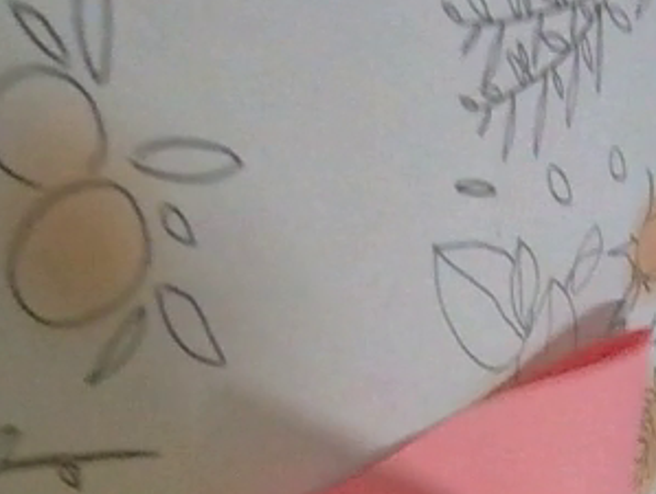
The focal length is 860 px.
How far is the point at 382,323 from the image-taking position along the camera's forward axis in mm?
96

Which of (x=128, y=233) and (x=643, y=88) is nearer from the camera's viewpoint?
(x=128, y=233)

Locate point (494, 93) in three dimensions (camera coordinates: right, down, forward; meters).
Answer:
(0.019, -0.018, 0.104)

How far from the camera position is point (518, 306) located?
0.115 meters

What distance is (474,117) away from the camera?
102mm

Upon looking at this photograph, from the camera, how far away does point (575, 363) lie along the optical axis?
5.08 inches

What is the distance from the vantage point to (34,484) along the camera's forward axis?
2.63 inches

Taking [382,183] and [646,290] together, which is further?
[646,290]

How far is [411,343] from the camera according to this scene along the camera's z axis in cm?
10.0

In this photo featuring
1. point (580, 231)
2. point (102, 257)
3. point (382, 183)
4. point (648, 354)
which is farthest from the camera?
point (648, 354)

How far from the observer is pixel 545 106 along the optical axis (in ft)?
0.369

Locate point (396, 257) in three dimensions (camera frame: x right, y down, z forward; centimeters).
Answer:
(0.7, 0.1, 9.6)

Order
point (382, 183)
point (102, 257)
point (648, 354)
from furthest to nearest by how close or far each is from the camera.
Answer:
point (648, 354), point (382, 183), point (102, 257)

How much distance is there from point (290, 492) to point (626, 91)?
76 mm

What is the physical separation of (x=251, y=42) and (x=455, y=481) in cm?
6.3

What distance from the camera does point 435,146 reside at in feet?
0.321

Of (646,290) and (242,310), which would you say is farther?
(646,290)

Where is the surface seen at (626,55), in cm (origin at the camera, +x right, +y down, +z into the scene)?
(4.1, -2.6, 12.5)

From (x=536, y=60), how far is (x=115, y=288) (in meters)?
0.064

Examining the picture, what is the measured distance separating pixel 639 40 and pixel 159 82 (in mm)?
82

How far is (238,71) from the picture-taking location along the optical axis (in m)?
0.076

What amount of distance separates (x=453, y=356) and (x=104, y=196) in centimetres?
5.4
